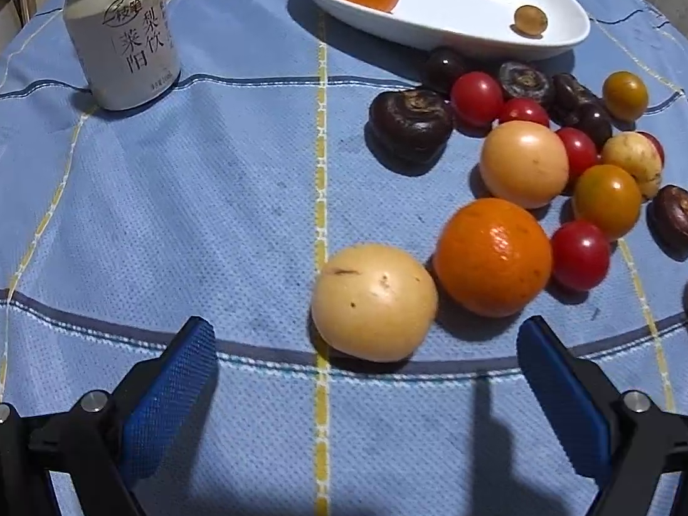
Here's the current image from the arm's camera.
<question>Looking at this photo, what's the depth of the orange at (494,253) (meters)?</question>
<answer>About 0.123 m.</answer>
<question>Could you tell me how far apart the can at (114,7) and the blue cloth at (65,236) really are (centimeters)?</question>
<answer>About 12.2 cm.</answer>
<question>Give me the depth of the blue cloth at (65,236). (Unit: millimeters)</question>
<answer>About 151 mm.</answer>
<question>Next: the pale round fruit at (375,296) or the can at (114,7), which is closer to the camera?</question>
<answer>The pale round fruit.</answer>
